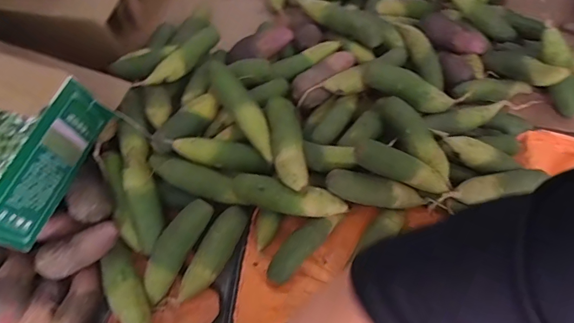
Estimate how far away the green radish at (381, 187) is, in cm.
75.9
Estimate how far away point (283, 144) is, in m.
0.740
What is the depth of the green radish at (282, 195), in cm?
75.4
